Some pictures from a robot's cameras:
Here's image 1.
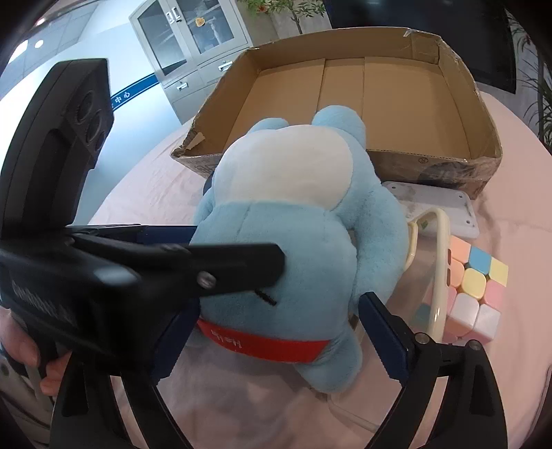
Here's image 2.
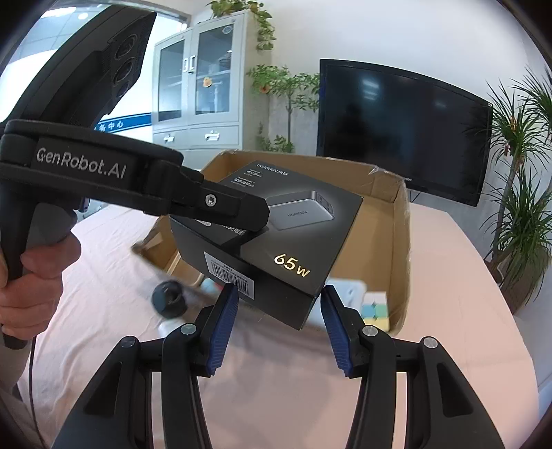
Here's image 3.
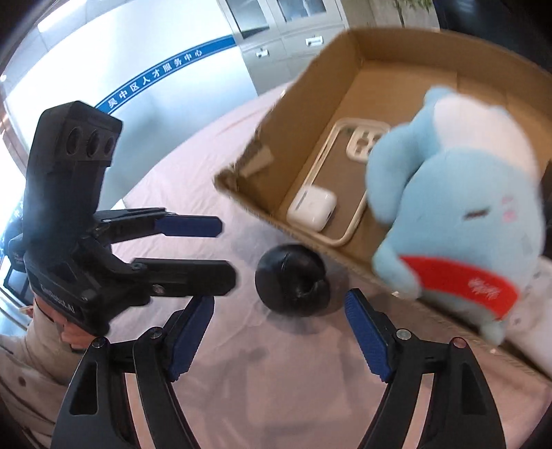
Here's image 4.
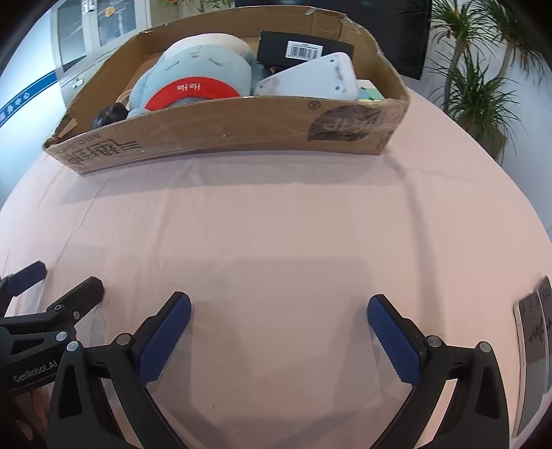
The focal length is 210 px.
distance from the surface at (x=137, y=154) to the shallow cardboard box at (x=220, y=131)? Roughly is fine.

10 centimetres

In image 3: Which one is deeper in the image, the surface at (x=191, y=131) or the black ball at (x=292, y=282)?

the surface at (x=191, y=131)

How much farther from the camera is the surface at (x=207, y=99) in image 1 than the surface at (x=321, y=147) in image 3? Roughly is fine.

7 centimetres

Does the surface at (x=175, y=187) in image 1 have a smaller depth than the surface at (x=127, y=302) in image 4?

no

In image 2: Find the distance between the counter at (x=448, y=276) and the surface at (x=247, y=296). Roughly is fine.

50 centimetres

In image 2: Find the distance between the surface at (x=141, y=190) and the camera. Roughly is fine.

6 centimetres

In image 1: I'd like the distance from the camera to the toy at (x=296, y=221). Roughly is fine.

10 centimetres

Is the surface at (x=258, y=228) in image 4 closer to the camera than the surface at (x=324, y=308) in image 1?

no

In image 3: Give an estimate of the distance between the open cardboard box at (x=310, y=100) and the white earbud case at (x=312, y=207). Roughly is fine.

12 centimetres

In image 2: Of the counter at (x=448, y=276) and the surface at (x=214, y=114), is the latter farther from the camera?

yes

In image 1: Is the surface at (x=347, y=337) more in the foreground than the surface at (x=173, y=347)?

no

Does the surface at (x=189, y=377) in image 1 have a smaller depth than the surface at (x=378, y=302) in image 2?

yes

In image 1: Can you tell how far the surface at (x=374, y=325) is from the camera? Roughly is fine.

8 centimetres

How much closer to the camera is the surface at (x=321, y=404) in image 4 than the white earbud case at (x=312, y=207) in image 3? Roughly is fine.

11 centimetres

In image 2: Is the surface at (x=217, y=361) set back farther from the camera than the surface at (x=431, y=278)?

no

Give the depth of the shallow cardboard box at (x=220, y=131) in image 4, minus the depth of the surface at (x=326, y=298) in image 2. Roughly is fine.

6 centimetres

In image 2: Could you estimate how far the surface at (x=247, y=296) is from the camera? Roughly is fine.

12 centimetres

